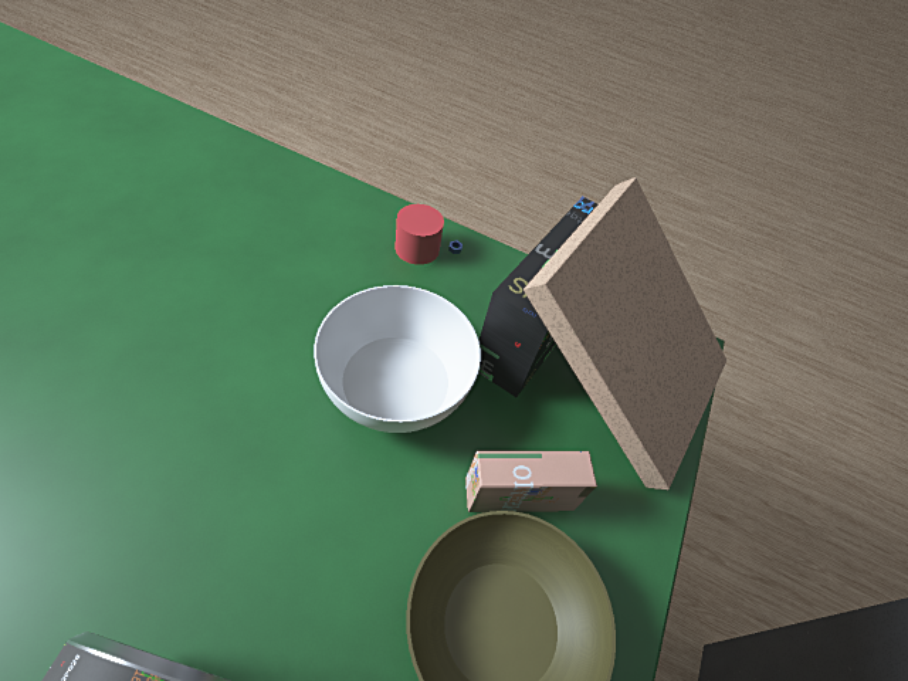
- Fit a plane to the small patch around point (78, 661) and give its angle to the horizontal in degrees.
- approximately 30°
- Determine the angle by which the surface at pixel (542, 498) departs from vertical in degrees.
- approximately 0°
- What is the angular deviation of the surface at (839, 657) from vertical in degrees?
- approximately 0°
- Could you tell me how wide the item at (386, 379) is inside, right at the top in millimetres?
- approximately 93 millimetres
